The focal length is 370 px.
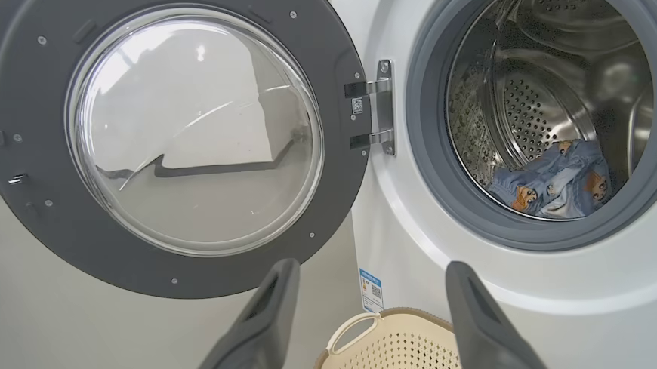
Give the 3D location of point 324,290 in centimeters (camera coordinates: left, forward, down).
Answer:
(1.0, 88.7, 25.3)

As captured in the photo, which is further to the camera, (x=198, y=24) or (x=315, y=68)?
(x=315, y=68)

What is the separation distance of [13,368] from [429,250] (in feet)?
2.743

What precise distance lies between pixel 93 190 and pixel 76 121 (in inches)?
3.00

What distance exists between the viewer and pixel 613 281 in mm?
362

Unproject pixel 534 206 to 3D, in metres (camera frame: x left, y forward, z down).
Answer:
(-0.308, 0.534, 0.032)

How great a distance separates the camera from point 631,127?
1.841ft

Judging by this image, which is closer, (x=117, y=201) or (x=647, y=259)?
(x=647, y=259)

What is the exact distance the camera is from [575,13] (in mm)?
575

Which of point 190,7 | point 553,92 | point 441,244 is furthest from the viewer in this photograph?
point 553,92

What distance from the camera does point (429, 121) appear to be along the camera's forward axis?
525mm

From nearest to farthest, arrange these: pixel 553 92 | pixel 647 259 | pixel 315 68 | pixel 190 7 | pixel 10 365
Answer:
pixel 647 259
pixel 190 7
pixel 315 68
pixel 553 92
pixel 10 365

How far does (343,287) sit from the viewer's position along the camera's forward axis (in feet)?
2.905

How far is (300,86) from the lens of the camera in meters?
0.450

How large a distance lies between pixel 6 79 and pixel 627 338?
26.60 inches

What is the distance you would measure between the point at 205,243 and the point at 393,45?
1.167 feet

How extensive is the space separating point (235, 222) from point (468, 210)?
311 mm

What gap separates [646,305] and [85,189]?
598mm

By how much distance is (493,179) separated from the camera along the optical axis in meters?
0.578

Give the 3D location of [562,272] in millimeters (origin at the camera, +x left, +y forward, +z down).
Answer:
(-274, 409, 102)

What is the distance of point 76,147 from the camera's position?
1.325 feet

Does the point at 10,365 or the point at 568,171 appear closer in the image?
the point at 568,171

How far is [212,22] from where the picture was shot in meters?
0.407
